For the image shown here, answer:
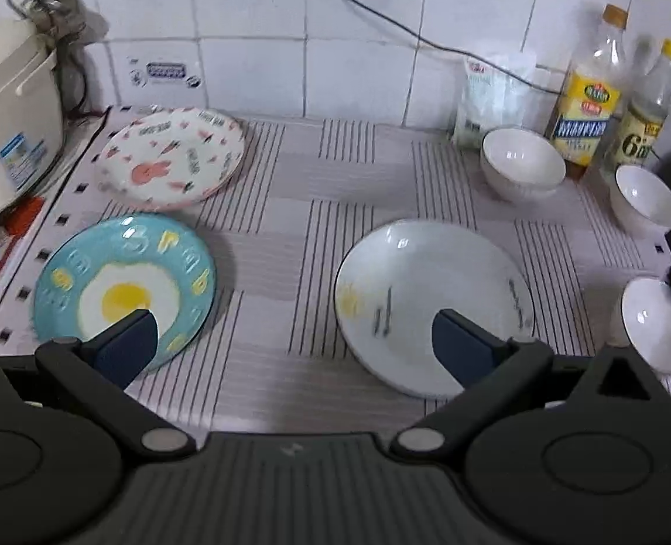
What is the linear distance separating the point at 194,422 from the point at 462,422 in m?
0.337

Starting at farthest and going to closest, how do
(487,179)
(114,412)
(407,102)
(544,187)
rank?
(407,102), (487,179), (544,187), (114,412)

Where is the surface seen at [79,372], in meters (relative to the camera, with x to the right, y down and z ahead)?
(-0.051, 0.022, 0.077)

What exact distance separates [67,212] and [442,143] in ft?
1.720

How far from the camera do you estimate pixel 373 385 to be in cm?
39.0

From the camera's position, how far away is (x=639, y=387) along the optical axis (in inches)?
2.86

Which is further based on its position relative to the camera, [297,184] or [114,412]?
[297,184]

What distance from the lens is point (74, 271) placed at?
0.416 metres

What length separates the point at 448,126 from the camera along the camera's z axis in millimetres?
621

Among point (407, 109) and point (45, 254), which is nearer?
point (45, 254)

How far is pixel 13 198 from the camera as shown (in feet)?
1.466

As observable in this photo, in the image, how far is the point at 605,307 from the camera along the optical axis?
0.449 m

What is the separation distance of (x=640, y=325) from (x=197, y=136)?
618 mm

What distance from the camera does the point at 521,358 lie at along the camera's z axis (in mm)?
90

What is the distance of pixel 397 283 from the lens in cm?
44.6

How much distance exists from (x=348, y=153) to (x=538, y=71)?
306mm

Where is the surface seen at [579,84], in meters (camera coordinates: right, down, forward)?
(0.328, -0.230, 0.469)

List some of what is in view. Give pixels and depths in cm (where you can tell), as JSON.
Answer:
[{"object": "striped counter", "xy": [285, 225], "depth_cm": 49.2}, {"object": "white plate", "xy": [431, 301]}]
